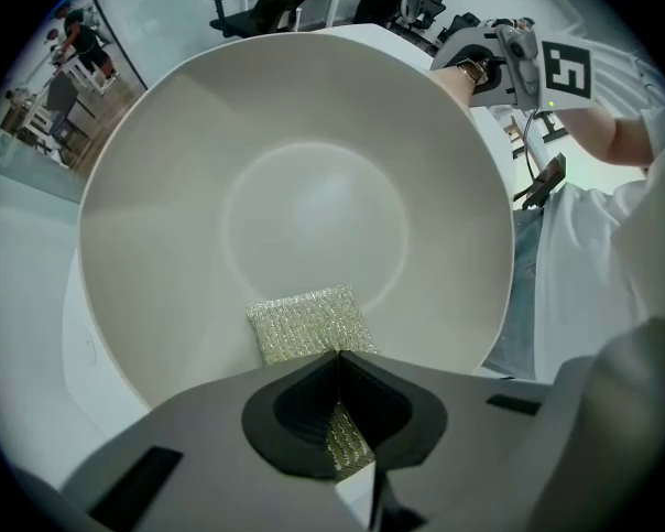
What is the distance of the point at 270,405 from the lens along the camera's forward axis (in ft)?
0.14

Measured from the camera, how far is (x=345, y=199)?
0.500ft

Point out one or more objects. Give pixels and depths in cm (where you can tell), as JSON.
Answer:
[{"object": "glittery gold-green scrubber", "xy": [306, 325]}, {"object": "cream pan", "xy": [311, 199], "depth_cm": 14.5}]

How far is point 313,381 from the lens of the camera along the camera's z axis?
0.07 m

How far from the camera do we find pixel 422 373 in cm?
6.2

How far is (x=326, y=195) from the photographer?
14.9cm

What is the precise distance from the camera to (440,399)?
41mm

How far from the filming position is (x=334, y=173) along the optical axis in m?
0.15

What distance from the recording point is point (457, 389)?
0.04m

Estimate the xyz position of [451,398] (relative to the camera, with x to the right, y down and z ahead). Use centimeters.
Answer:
(4.0, 4.4, 3.9)
